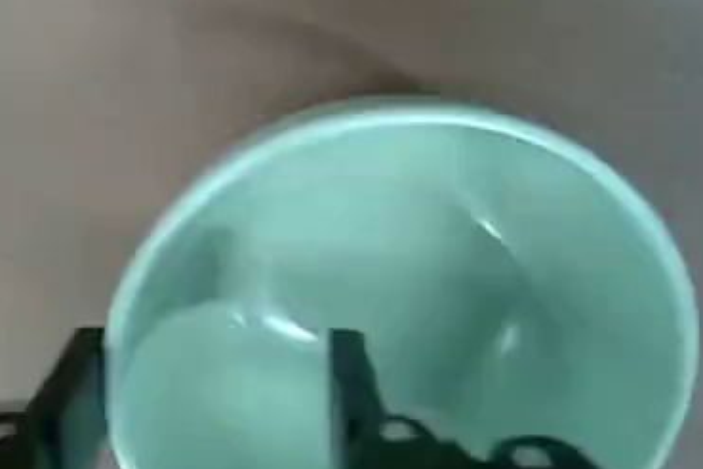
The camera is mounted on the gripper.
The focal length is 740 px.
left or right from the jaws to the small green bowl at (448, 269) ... Right
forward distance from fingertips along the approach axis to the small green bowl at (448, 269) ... 28 millimeters
